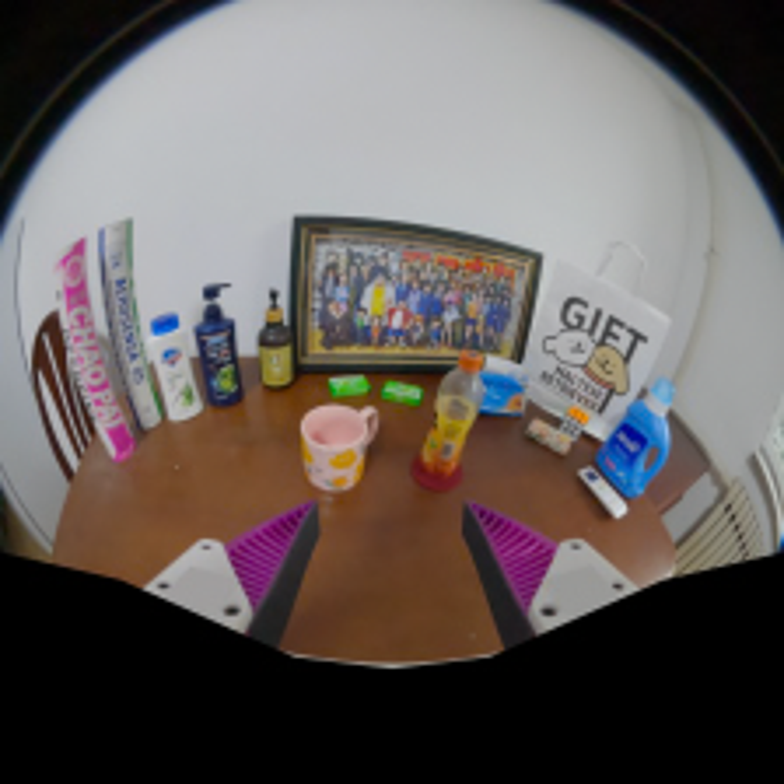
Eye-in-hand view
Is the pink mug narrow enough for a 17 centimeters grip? yes
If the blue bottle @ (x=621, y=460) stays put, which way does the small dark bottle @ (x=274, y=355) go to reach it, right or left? right
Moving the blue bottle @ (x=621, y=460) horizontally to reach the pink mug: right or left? left
